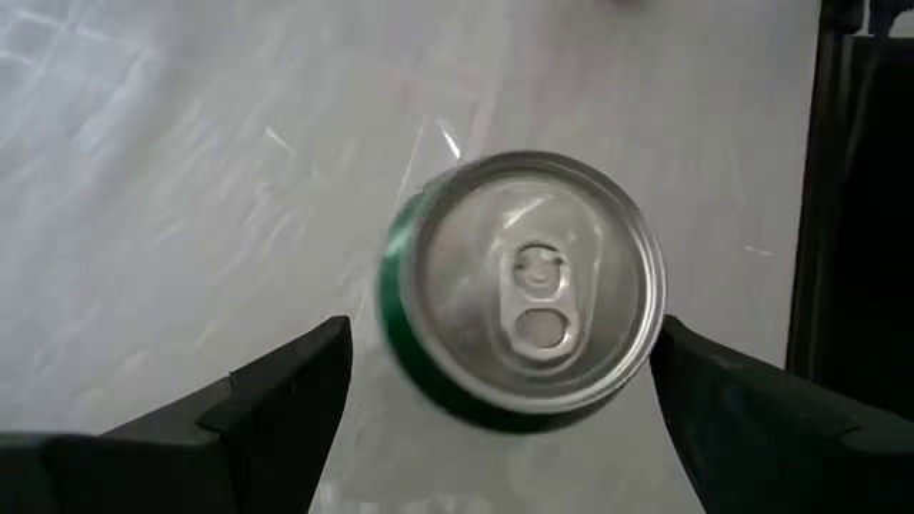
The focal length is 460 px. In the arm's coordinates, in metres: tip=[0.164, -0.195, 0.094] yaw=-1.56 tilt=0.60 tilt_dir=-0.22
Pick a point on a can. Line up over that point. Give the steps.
Can: at (537, 319)
Spot straight below the gripper: (502, 341)
Gap right in the picture ≈ 0.002 m
Gap up in the picture ≈ 0.004 m
Picture right, in the arm's axes = (cos(yaw), sin(yaw)) = (cos(-1.56), sin(-1.56)) = (0.011, -1.000)
Picture up, in the arm's axes = (-sin(yaw), cos(yaw)) = (1.000, 0.011)
Move = gap right × picture right + gap up × picture up = 0.002 × (0.011, -1.000) + 0.004 × (1.000, 0.011) = (0.004, -0.002) m
New position = tip + move = (0.164, -0.195) + (0.004, -0.002) = (0.168, -0.197) m
Distance to move = √(0.004² + (-0.002)²) = 0.004 m
Already lined up (within 0.02 m)? 0.004 < 0.02, so yes
